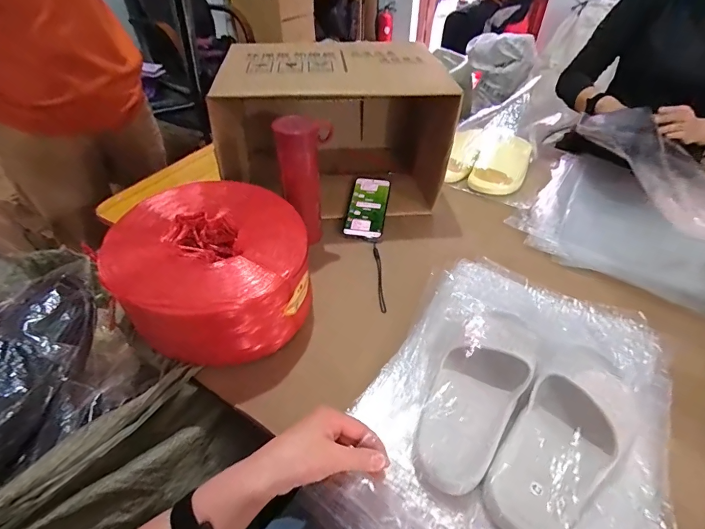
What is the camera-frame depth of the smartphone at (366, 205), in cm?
75.5
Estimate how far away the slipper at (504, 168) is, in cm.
86.7
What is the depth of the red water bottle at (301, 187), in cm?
65.5
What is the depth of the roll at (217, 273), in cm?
55.6
